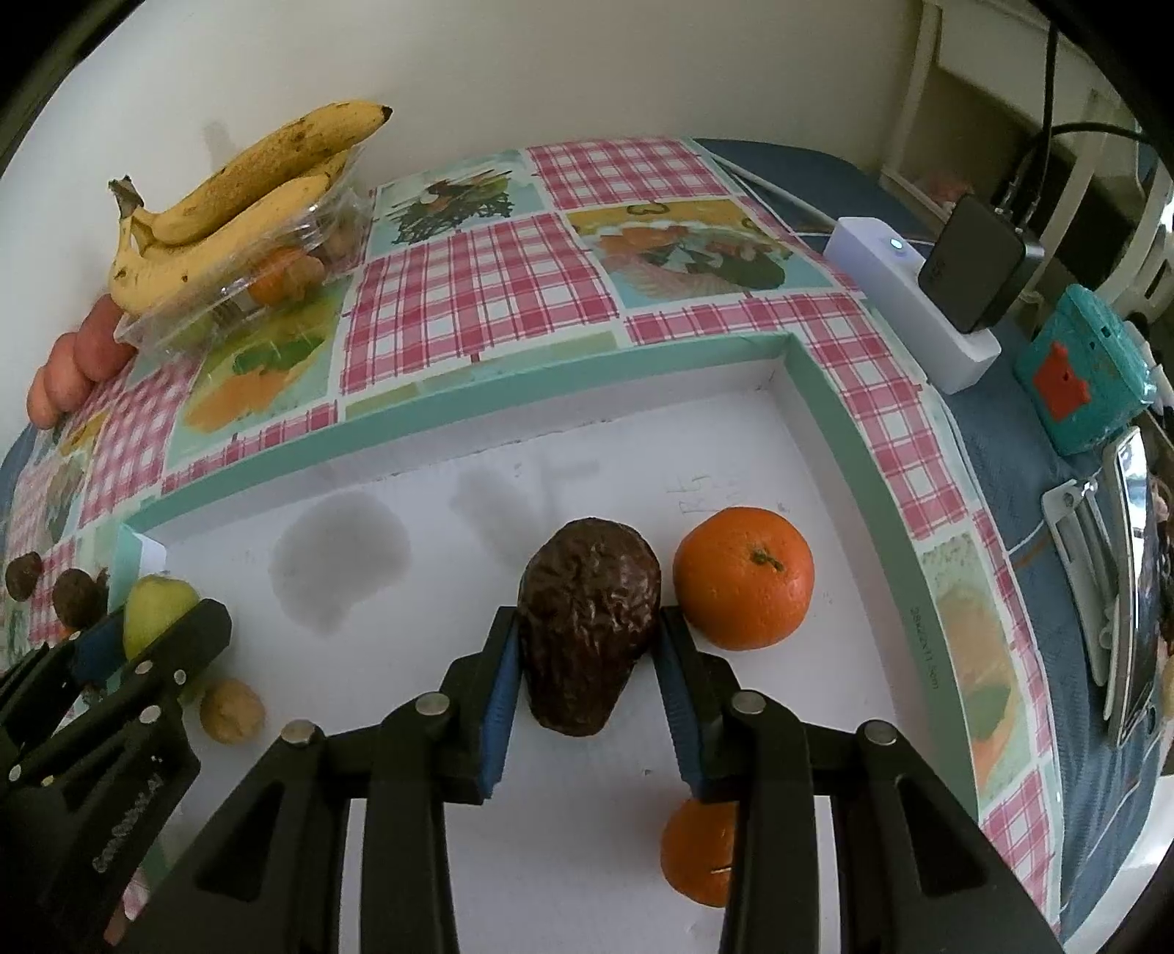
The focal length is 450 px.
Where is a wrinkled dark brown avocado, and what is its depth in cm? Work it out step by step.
Location: (588, 594)
Edge pixels: (519, 619), (654, 634)
Apparent size = √((654 − 519)² + (634 − 619)²) = 136 px
Physical size ≈ 3.3 cm
Distance from the camera = focal length × physical size / apparent size = 450 × 3.3 / 136 = 10.9 cm
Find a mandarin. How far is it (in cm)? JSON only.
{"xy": [743, 571], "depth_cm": 10.3}
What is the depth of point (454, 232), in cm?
23.0
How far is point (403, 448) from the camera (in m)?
0.146
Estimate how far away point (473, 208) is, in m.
0.241
